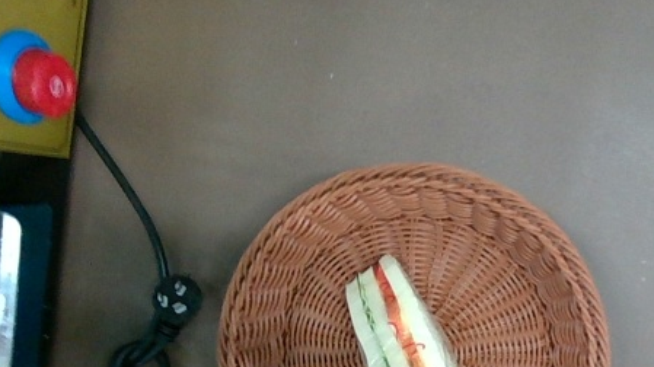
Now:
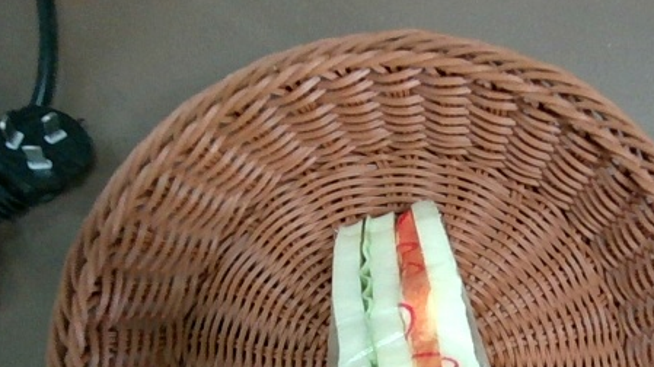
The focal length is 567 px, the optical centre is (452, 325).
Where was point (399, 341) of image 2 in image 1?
[394, 342]
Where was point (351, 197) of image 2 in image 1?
[346, 263]
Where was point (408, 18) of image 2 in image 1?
[339, 143]
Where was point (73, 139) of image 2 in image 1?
[190, 288]
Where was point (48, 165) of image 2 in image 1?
[185, 307]
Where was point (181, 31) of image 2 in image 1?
[218, 202]
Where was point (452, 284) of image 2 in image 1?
[411, 303]
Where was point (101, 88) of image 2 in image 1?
[189, 251]
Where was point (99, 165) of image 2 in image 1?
[205, 293]
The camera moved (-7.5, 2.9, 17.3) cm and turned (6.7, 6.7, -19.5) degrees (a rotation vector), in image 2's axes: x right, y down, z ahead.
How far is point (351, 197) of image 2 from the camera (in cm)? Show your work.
In image 1: (346, 263)
Lens distortion: small
With the camera's turn undone = (346, 263) rotated by (-6.7, -6.7, 19.5) degrees = (294, 284)
Parallax in y = 284 − 197 = 87 px
Pixels from centre = 284 − 325 = -41 px
Depth = (focal length × move down − pixels from centre × move ahead) ÷ parallax = (567 × 2.9 − (-41) × 17.3) ÷ 87 = (1644.3 − (-709.3)) ÷ 87 = 2353.6 ÷ 87 = 27.1 cm
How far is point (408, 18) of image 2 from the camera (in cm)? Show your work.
In image 1: (339, 143)
Lens distortion: small
With the camera's turn undone = (339, 143) rotated by (-6.7, -6.7, 19.5) degrees = (331, 172)
Parallax in y = 172 − 18 = 154 px
Pixels from centre = 172 − 325 = -153 px
Depth = (focal length × move down − pixels from centre × move ahead) ÷ parallax = (567 × 2.9 − (-153) × 17.3) ÷ 154 = (1644.3 − (-2646.9)) ÷ 154 = 4291.2 ÷ 154 = 27.9 cm
